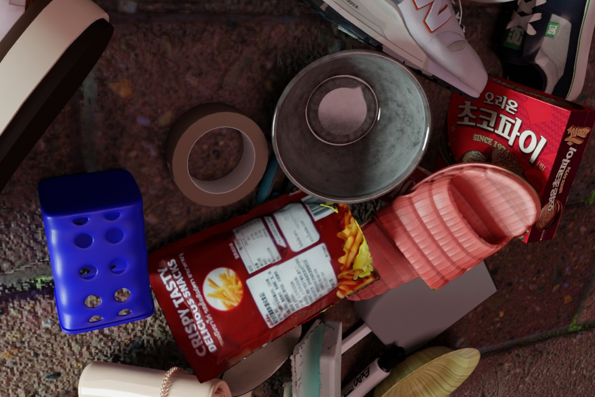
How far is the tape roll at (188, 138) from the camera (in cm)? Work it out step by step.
Opposite edges: (165, 152), (269, 152)
True size ≈ 9.9 cm
Size in pixels = 269 - 165 = 104 px
Focal length ≈ 570 px
Depth = focal length * true size / size in pixels = 570 * 9.9 / 104 = 54.3 cm
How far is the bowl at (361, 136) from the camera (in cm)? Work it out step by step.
Opposite edges: (271, 126), (431, 126)
True size ≈ 15.1 cm
Size in pixels = 431 - 271 = 160 px
Depth = focal length * true size / size in pixels = 570 * 15.1 / 160 = 53.8 cm
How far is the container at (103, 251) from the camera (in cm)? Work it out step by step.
Opposite edges: (87, 173), (110, 327)
True size ≈ 13.8 cm
Size in pixels = sqrt((110 - 87)^2 + (327 - 173)^2) = 156 px
Depth = focal length * true size / size in pixels = 570 * 13.8 / 156 = 50.4 cm
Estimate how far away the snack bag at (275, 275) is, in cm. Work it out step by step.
Opposite edges: (167, 323), (359, 226)
True size ≈ 21.0 cm
Size in pixels = sqrt((359 - 167)^2 + (323 - 226)^2) = 215 px
Depth = focal length * true size / size in pixels = 570 * 21.0 / 215 = 55.7 cm
